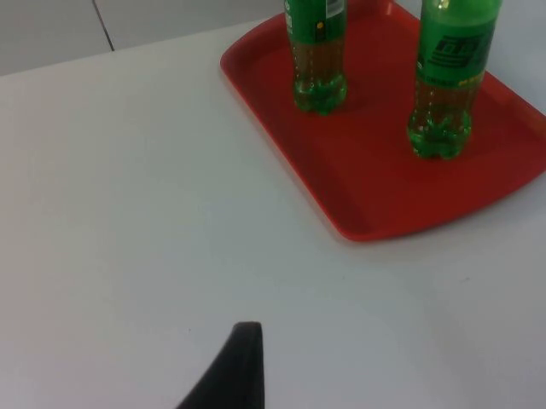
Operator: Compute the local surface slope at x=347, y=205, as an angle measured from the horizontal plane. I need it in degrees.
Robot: 9
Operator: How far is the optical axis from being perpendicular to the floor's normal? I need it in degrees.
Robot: 50
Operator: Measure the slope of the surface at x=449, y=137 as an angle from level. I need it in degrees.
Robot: 79
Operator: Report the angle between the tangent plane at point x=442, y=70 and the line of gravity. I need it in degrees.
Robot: 2
